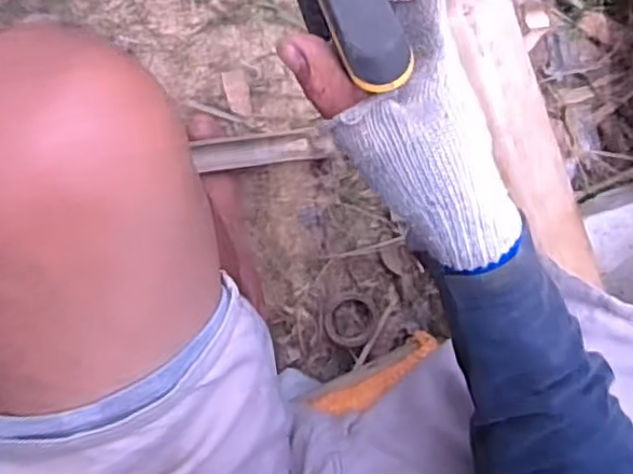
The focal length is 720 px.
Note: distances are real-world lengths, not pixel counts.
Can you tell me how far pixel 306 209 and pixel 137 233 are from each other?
1.426 feet

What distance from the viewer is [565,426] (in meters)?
0.384

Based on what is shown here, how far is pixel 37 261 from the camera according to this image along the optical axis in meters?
0.285

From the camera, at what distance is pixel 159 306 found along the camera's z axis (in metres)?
0.324

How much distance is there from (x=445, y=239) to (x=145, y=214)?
0.465ft

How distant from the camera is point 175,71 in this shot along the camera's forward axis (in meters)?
0.702

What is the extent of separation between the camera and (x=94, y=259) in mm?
295

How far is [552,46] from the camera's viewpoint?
701 mm

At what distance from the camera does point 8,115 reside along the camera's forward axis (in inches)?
10.53

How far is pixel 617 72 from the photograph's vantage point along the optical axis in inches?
27.82

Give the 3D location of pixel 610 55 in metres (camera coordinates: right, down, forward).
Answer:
(0.300, -0.187, 0.704)

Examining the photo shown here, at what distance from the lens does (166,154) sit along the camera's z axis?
0.306 metres

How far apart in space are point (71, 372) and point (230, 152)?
15.34 inches

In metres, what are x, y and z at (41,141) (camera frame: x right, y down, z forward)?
(-0.104, -0.038, 0.273)

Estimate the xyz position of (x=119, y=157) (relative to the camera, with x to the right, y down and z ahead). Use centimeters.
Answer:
(-7.9, -3.3, 28.9)
